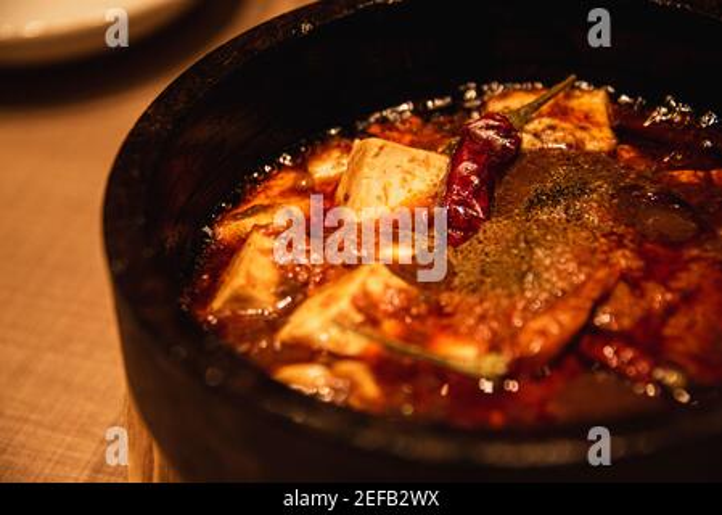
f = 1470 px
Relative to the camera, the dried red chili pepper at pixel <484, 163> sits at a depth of 372 millimetres.
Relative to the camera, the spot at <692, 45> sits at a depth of 397 millimetres.
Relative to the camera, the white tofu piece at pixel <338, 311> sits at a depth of 336 millimetres.
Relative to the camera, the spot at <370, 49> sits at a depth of 406 millimetres.
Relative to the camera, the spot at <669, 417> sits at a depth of 284 millimetres.
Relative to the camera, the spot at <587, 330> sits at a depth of 337 millimetres.
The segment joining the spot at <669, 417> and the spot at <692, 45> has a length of 147 millimetres.
